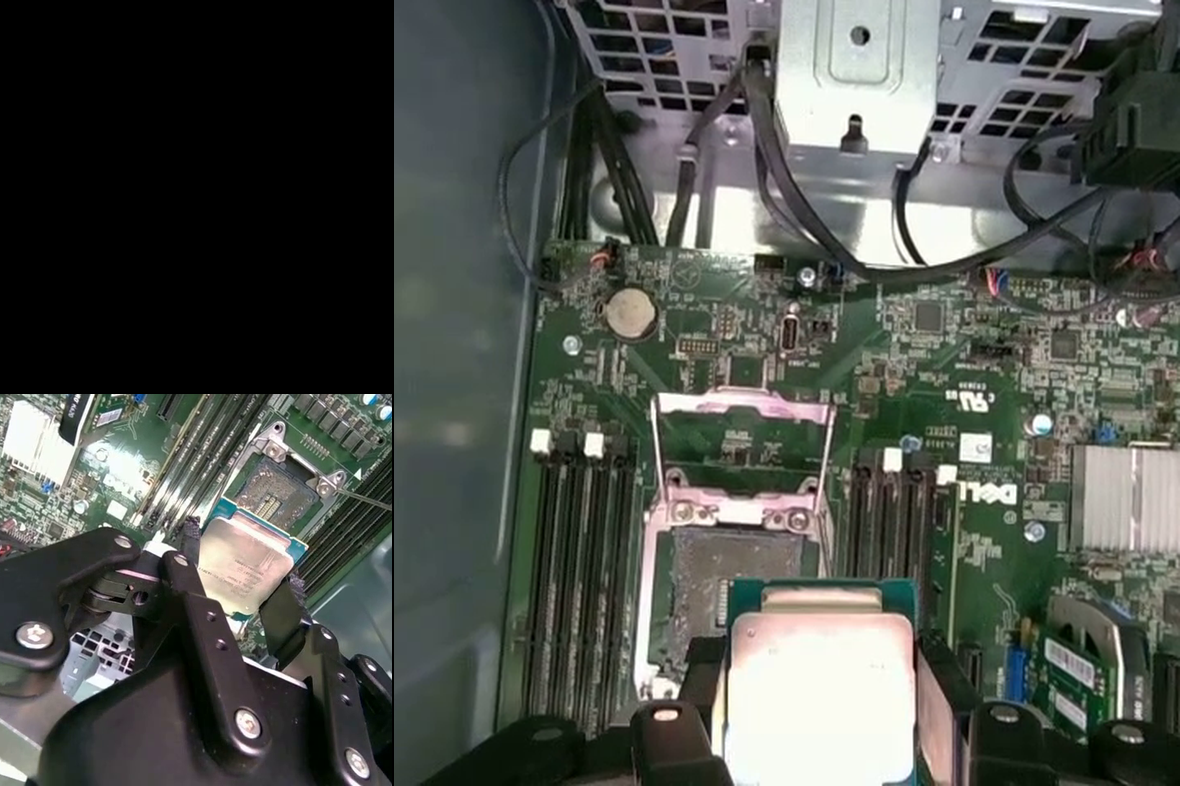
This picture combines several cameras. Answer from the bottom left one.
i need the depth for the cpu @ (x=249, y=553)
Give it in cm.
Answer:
About 14 cm.
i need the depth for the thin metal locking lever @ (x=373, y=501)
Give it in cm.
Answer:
About 21 cm.
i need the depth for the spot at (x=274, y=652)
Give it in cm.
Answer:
About 13 cm.
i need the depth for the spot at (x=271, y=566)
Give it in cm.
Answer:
About 14 cm.
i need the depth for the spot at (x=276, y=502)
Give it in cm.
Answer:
About 24 cm.
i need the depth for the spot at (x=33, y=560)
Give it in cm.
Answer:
About 8 cm.
